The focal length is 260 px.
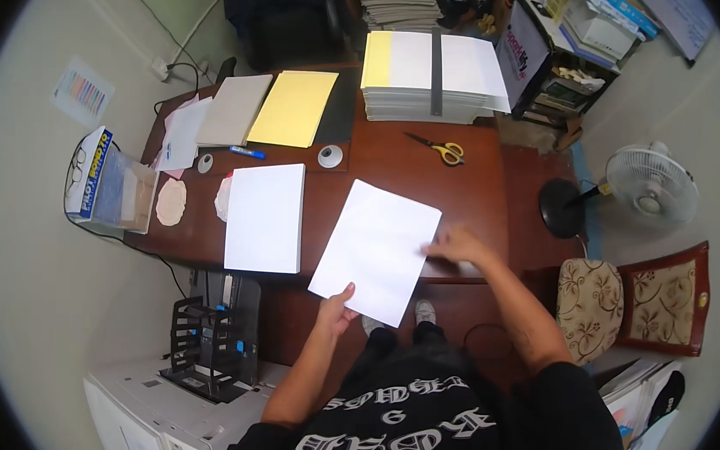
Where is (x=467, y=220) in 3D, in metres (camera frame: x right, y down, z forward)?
(0.257, -0.010, 0.592)

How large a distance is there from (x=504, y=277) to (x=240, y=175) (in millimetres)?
675

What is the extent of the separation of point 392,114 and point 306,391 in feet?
2.156

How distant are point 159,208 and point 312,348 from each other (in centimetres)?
74.9

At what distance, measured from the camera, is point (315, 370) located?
1.372 feet

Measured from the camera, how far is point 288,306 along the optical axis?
3.357ft

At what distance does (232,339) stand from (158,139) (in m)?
0.898

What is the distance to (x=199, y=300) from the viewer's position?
3.251 feet

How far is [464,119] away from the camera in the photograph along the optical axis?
61.1 centimetres

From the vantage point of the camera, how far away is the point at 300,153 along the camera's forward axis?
695mm

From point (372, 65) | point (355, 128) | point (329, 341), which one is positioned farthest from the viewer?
point (355, 128)

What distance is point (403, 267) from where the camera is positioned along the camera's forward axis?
1.810ft

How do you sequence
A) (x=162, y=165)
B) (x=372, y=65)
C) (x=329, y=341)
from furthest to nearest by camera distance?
1. (x=162, y=165)
2. (x=372, y=65)
3. (x=329, y=341)

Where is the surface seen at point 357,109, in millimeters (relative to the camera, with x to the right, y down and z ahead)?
(-7, -333, 707)

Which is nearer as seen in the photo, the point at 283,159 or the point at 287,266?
the point at 287,266

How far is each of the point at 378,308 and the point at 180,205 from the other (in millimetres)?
711

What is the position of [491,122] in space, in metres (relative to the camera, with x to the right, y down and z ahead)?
(0.379, -0.295, 0.645)

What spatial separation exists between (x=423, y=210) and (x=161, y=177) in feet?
3.032

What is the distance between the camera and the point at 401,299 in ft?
1.768

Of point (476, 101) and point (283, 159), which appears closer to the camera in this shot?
point (476, 101)

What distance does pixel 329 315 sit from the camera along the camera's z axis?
509 millimetres

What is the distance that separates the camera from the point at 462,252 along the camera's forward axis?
44.0 centimetres
